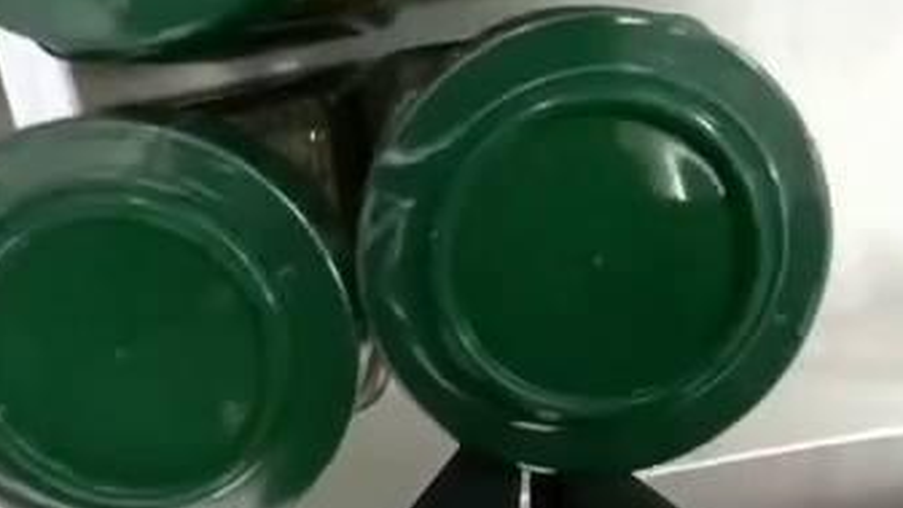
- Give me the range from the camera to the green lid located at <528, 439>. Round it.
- 8 cm
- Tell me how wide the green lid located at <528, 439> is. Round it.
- 4 cm
